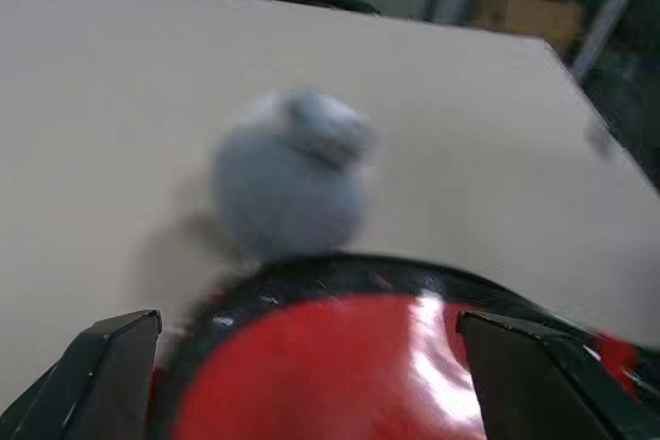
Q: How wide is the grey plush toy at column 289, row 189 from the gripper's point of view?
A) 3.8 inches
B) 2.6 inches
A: B
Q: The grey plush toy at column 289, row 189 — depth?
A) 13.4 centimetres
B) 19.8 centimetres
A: B
